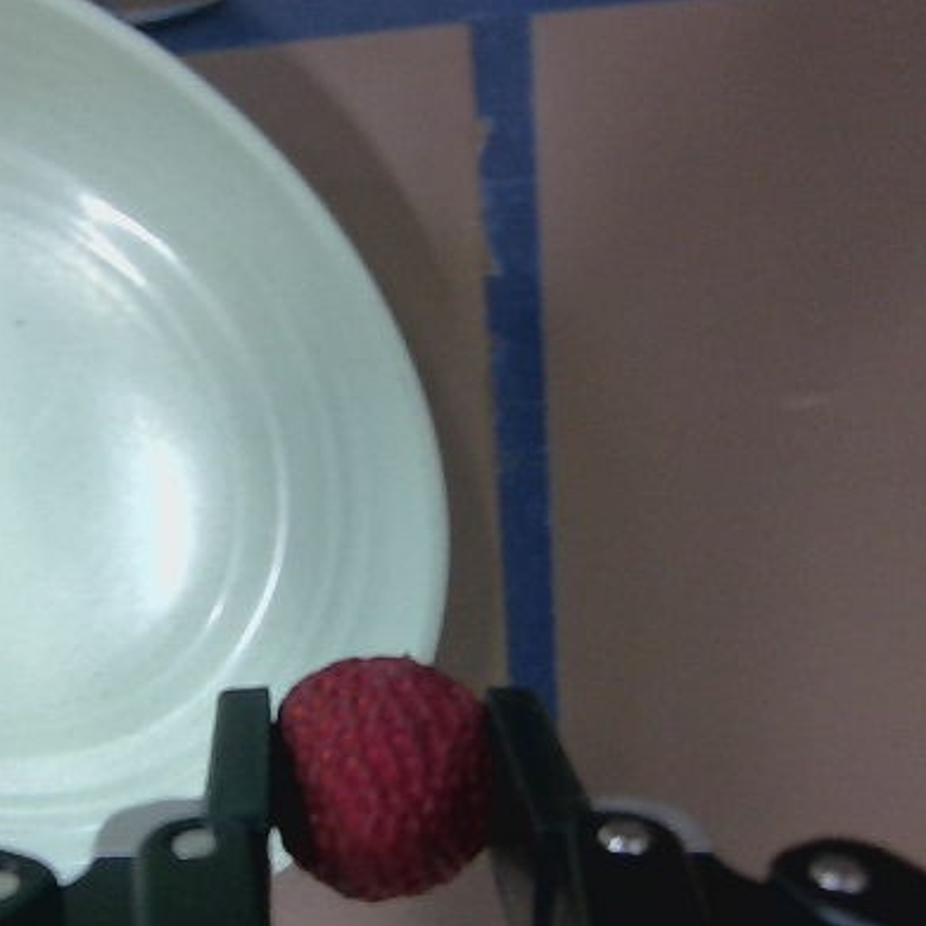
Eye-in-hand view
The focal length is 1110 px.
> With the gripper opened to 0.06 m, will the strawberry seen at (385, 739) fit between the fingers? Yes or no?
Yes.
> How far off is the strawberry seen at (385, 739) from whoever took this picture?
0.143 m.
